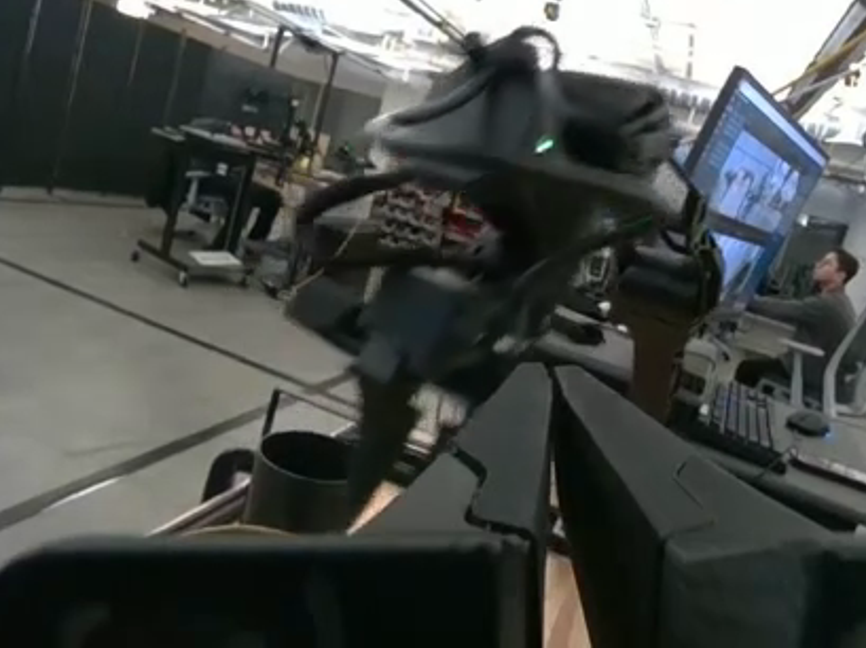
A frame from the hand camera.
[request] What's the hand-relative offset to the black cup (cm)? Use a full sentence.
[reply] Using the gripper's own axes, the move from the fingertips to the black cup is 13.1 cm left, 22.0 cm down and 26.0 cm forward.
